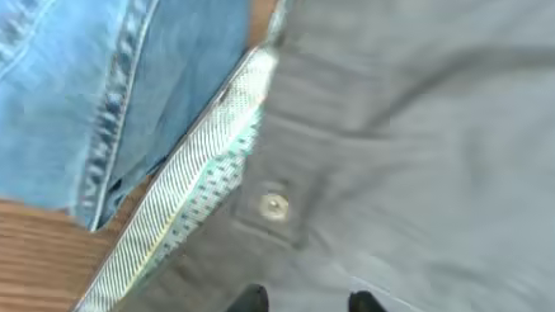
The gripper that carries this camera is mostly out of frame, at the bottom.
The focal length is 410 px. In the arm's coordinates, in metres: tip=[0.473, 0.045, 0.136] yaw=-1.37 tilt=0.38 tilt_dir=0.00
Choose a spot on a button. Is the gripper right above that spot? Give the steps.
Button: at (273, 203)
Where the gripper would land: (288, 196)
Error right in the picture: about -0.009 m
Error up in the picture: about -0.004 m
Picture right, in the arm's axes = (cos(yaw), sin(yaw)) = (cos(-1.37), sin(-1.37)) = (0.199, -0.980)
Picture up, in the arm's axes = (-sin(yaw), cos(yaw)) = (0.980, 0.199)
Move = error right * picture right + error up * picture up = -0.009 * (0.199, -0.980) + (-0.004) * (0.980, 0.199) = (-0.006, 0.008) m
Goal = tip + move = (0.473, 0.045) + (-0.006, 0.008) = (0.467, 0.053) m
Distance to move = sqrt((-0.006)^2 + 0.008^2) = 0.010 m
Lined up (within 0.02 m)? 0.010 < 0.02, so yes
